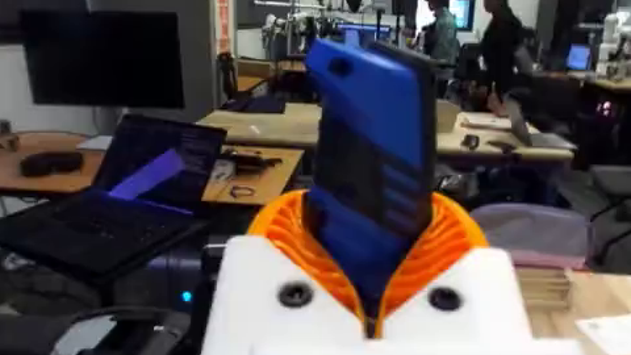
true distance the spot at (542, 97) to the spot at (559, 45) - 1.98 meters
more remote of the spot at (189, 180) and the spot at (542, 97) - the spot at (542, 97)
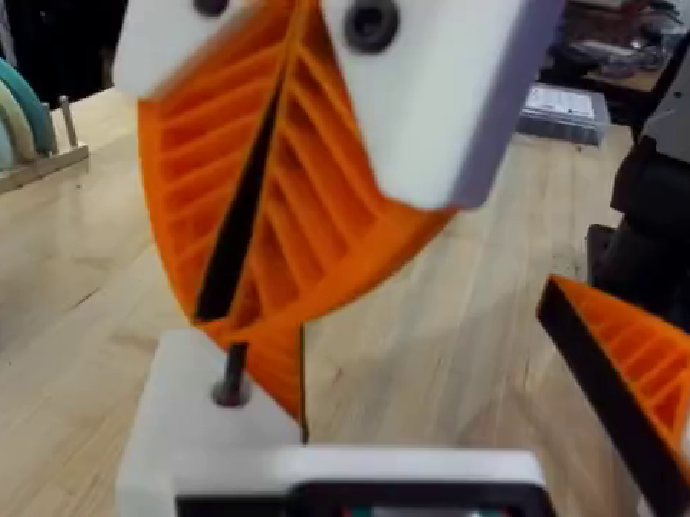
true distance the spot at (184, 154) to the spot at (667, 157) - 0.37 meters
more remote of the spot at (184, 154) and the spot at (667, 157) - the spot at (667, 157)
